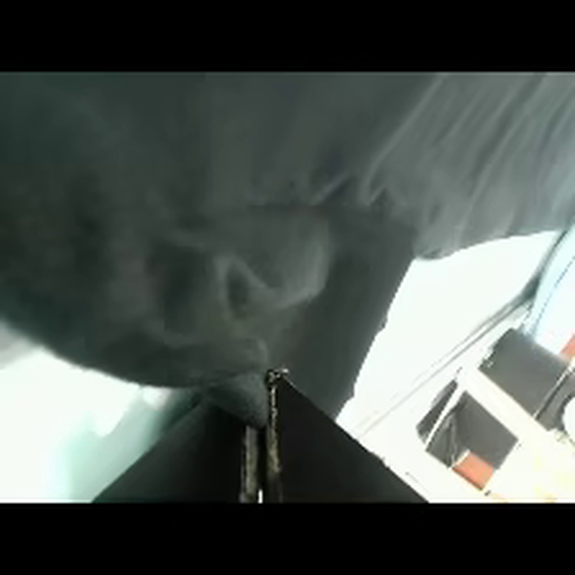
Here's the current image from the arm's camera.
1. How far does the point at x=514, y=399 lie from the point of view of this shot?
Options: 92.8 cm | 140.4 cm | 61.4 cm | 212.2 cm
61.4 cm
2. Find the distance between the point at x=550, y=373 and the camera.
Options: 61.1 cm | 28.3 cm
61.1 cm
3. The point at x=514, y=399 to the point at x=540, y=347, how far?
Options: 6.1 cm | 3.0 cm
6.1 cm
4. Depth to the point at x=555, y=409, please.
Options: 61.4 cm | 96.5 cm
61.4 cm
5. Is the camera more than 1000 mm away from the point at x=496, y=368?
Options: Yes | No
No
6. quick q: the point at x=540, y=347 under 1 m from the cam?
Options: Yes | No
Yes
